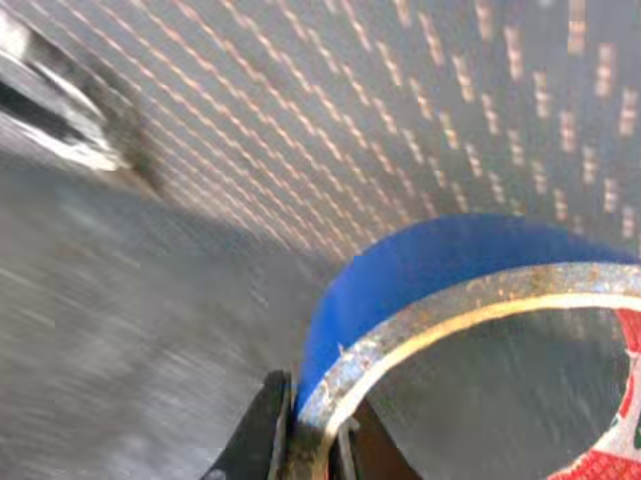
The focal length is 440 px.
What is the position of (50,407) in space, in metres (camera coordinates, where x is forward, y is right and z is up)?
(0.254, -0.161, -0.100)

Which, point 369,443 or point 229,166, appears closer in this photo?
point 369,443

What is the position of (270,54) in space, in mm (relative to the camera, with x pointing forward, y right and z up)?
(165, -19, 70)

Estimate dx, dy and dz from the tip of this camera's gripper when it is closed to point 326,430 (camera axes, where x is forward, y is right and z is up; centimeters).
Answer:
(-2.0, 0.3, -0.3)

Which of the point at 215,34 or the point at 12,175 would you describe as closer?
the point at 215,34

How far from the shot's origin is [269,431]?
7.1cm

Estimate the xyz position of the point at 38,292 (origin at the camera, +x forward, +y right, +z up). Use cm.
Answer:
(28.0, -18.6, -3.5)

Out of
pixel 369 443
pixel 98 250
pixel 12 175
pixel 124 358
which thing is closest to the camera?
pixel 369 443

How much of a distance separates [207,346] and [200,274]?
4.6 cm

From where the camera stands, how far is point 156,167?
0.29 metres

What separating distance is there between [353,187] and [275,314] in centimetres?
9.0

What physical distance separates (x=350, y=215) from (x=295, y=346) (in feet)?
0.27

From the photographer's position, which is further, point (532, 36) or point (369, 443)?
point (532, 36)

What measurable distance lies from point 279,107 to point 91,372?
0.642ft

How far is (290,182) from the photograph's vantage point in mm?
246

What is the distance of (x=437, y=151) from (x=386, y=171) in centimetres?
3.0

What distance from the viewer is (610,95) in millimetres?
135

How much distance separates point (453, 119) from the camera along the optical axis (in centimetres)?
16.5

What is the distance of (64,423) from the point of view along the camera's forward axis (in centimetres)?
24.9

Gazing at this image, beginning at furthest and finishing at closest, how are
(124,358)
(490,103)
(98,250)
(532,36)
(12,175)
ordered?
(12,175)
(98,250)
(124,358)
(490,103)
(532,36)

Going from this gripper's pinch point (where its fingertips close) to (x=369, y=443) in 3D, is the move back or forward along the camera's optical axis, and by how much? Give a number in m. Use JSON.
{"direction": "back", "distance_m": 0.031}

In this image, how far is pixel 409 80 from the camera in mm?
155

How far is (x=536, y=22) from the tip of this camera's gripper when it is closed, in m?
0.11

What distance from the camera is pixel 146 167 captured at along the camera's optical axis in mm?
293

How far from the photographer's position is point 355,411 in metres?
0.08

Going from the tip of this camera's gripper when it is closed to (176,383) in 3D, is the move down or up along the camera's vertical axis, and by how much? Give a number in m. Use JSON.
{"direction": "down", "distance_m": 0.053}

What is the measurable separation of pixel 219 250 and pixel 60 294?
10.8cm
